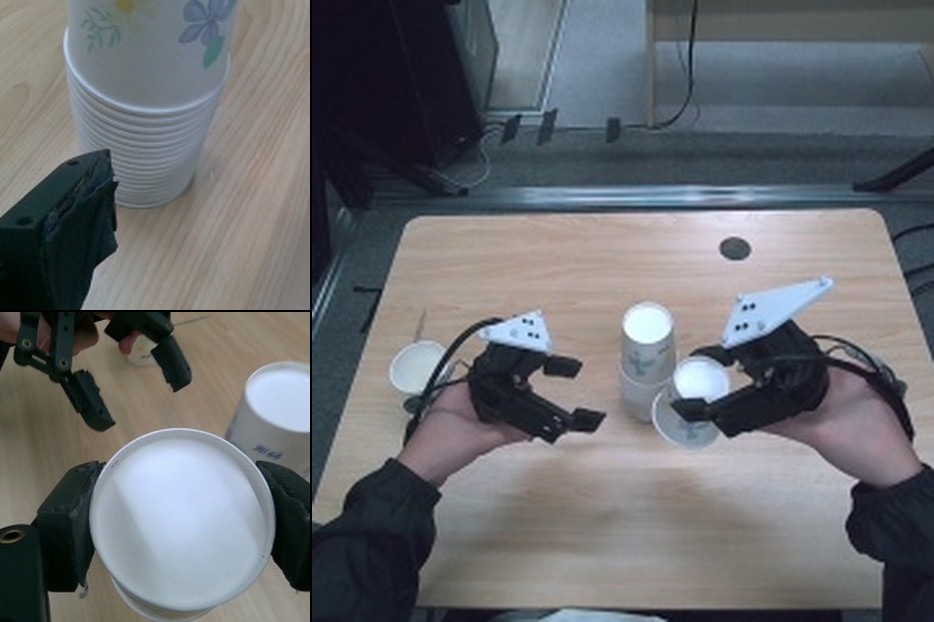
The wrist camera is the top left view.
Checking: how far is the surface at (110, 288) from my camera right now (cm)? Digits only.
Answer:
20.6
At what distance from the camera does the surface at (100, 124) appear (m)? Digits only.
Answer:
0.169
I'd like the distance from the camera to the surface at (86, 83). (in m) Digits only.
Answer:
0.156
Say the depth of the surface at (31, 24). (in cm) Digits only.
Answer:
30.5
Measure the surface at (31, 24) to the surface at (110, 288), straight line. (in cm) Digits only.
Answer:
20.9
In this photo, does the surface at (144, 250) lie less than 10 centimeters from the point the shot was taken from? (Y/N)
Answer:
N
